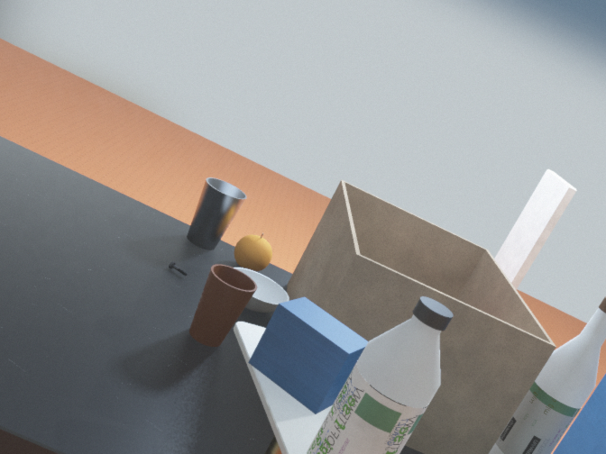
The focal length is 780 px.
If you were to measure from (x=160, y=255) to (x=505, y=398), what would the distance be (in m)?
0.59

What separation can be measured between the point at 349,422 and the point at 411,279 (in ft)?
1.31

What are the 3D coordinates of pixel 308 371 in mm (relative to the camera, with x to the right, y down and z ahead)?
(6, 143, 773)

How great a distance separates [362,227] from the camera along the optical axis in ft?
4.58

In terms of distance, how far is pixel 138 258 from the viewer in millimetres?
1232

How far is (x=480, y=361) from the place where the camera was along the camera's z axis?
3.405 ft

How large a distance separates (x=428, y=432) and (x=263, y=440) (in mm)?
265

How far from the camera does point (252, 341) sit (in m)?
0.85

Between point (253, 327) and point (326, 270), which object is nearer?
point (253, 327)

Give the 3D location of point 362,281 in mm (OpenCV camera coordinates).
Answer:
(77, 70, 1004)

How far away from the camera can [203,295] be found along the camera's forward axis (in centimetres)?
106.5

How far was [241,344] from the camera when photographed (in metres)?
0.85

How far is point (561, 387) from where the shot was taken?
105.7 cm

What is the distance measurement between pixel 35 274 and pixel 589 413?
3.583 feet

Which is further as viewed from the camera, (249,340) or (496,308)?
(496,308)

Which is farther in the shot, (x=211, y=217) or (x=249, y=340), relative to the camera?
(x=211, y=217)

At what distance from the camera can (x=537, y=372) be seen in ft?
3.42
